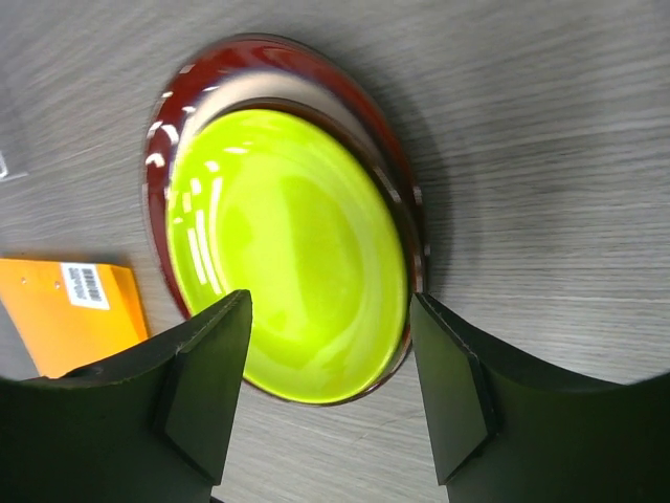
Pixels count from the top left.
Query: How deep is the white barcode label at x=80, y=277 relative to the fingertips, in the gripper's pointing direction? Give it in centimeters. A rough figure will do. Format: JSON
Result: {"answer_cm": 13}
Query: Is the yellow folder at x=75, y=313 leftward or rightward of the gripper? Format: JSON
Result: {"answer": "left"}
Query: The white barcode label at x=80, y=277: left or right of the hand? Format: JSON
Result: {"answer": "left"}
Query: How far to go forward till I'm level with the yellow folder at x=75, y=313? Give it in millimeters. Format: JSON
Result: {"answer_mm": 124}
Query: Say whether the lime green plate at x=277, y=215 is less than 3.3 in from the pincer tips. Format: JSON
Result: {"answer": true}
